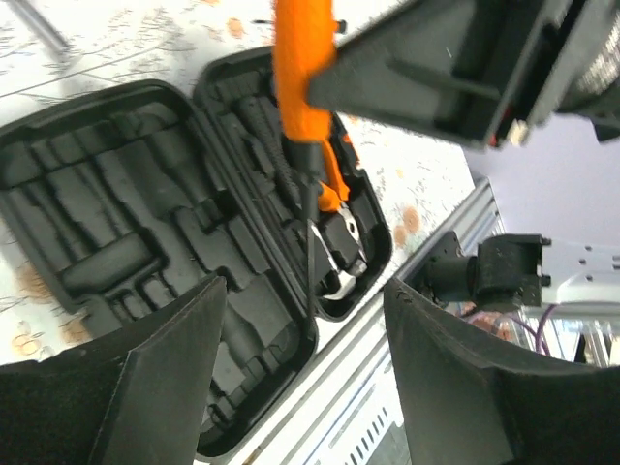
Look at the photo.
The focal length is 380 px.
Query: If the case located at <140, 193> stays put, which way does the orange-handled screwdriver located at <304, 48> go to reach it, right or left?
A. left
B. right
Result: A. left
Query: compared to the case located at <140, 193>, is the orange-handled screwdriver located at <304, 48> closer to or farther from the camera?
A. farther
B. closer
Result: B. closer
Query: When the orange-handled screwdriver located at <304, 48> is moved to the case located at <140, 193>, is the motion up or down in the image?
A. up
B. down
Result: B. down
